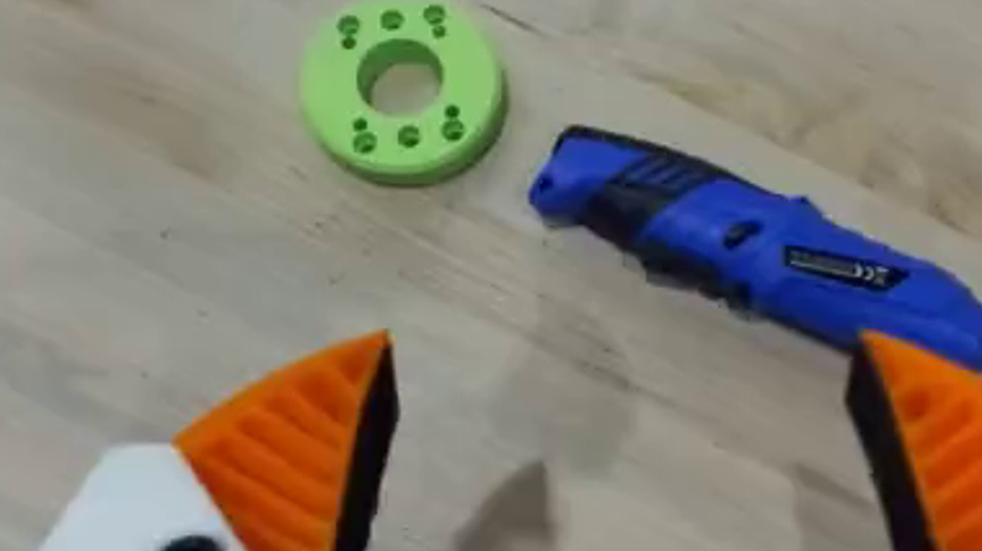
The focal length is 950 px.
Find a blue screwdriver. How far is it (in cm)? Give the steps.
Location: (727, 239)
Edge pixels: (773, 317), (814, 208)
Span in the image = √((814 − 773)² + (317 − 208)²) = 116 px
Physical span ≈ 4.9 cm
Depth = focal length × physical span ÷ span in the image = 950 × 4.9 ÷ 116 = 40.1 cm
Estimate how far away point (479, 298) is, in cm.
41.6
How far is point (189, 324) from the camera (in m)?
0.406
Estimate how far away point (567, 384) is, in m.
0.408
